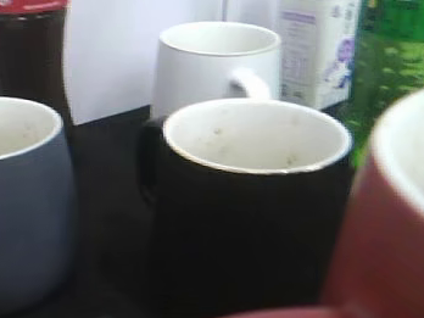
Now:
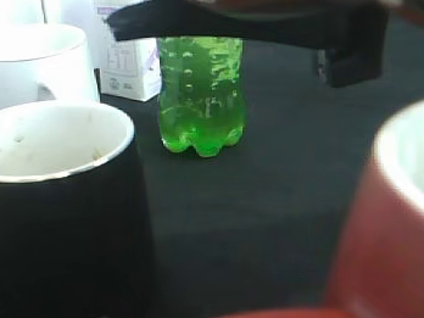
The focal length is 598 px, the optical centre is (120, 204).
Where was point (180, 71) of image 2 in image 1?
[374, 86]
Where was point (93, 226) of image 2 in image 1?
[298, 228]
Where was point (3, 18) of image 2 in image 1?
[186, 12]
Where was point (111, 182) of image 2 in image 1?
[325, 187]
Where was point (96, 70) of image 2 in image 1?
hidden
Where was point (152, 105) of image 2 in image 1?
hidden
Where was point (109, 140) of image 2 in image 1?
[315, 146]
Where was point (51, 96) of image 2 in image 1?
[243, 94]
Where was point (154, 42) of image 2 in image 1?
[335, 53]
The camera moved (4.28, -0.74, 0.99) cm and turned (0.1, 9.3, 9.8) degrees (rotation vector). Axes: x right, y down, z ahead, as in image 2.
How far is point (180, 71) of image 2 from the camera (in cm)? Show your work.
Match in image 1: (374, 86)
Lens distortion: small
Corrected for the turn = (374, 86) rotated by (-0.1, -9.3, -9.8) degrees = (244, 62)
Shift in x = 244 − 180 = 64 px
Pixels from centre = 244 − 120 = 124 px
Depth = (focal length × move right − pixels from centre × move ahead) / shift = (598 × 4.28 − 124 × 0.99) / 64 = (2559.44 − 122.76) / 64 = 2436.68 / 64 = 38.1 cm
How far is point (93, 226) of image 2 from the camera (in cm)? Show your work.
Match in image 1: (298, 228)
Lens distortion: small
Corrected for the turn = (298, 228) rotated by (-0.1, -9.3, -9.8) degrees = (198, 207)
Shift in x = 198 − 93 = 105 px
Pixels from centre = 198 − 120 = 78 px
Depth = (focal length × move right − pixels from centre × move ahead) / shift = (598 × 4.28 − 78 × 0.99) / 105 = (2559.44 − 77.22) / 105 = 2482.22 / 105 = 23.6 cm
